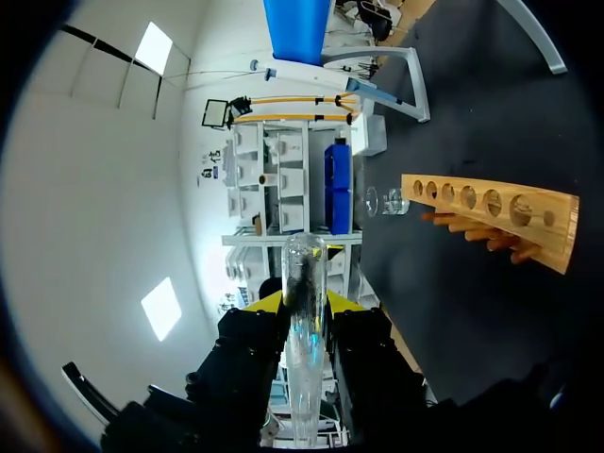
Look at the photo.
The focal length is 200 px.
Q1. Quick one: depth of the surface at <304, 157>? Use a full sentence.
A1. The distance from the camera to the surface at <304, 157> is 1.76 m.

Q2. Any idea how far the surface at <192, 289> is from the surface at <304, 157>? Use a full sentence.
A2. The surface at <192, 289> and the surface at <304, 157> sit about 2.42 m from each other.

Q3. How far does the surface at <182, 128> lie from the point of view of this shot? Use a full sentence.
A3. As far as I can tell, the surface at <182, 128> is 2.12 m from the camera.

Q4. Work out how far the surface at <192, 289> is from the camera's viewpoint. Use a full sentence.
A4. The camera depth at the surface at <192, 289> is 2.49 m.

Q5. distance from camera to the surface at <200, 209>? Use a full sentence.
A5. From where the picture was taken, the surface at <200, 209> is about 2.37 m away.

Q6. For the surface at <205, 234> and the surface at <297, 57>, which is farther from the camera? Use a full sentence.
A6. Comparing how far the surface at <205, 234> and the surface at <297, 57> are from the camera, the farther is the surface at <205, 234>.

Q7. Report the depth value at the surface at <228, 174>. Use a full sentence.
A7. From where the picture was taken, the surface at <228, 174> is about 2.27 m away.

